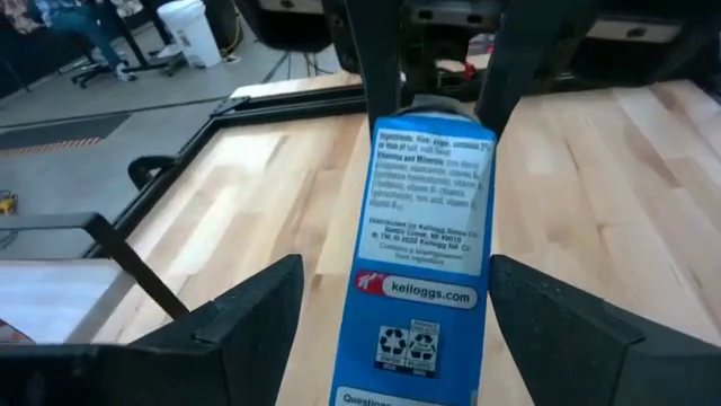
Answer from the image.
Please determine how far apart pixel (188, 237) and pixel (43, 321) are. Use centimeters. Roughly 27.4 cm
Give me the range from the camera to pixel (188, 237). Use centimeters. Roughly 44.3 cm
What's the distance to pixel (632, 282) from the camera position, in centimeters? Roughly 29.0 cm
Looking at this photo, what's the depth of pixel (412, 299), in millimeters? Roughly 99 mm
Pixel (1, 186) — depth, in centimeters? Roughly 259.4 cm
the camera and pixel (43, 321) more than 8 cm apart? Yes
